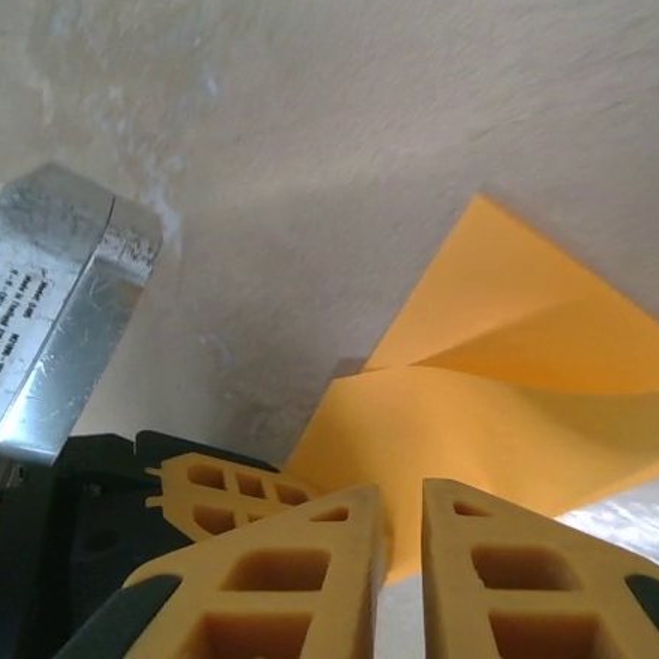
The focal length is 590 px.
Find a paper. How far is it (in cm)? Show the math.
Pixel: (520, 382)
Endpoints: (462, 218), (576, 506)
Size in the image = √((576 - 462)² + (506 - 218)²) = 310 px
Actual size ≈ 7.2 cm
Distance from the camera = focal length × actual size / size in the image = 590 × 7.2 / 310 = 13.7 cm
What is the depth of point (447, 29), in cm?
13.3
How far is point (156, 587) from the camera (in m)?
0.062
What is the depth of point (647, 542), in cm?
13.1
